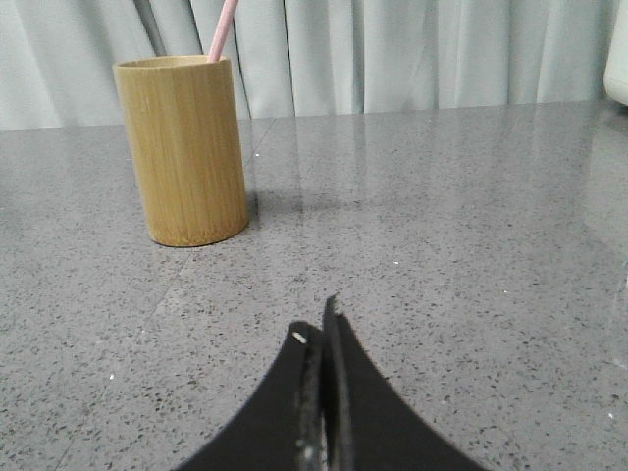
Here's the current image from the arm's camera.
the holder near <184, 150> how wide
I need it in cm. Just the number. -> 7.6
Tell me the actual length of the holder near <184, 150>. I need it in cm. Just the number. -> 15.1
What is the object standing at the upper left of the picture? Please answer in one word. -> Cup
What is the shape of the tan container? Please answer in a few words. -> Cylindrical with an open top
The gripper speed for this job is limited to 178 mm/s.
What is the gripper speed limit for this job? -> The gripper speed limit is 178 mm/s.
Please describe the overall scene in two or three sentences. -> A tan, wood-like cup holding a pink, stick-like item stands on a speckled grey surface. Pale vertical panels are visible in the background, and a white object is partly visible at the right edge. The dark tips of a gripper extend into the view from the bottom.
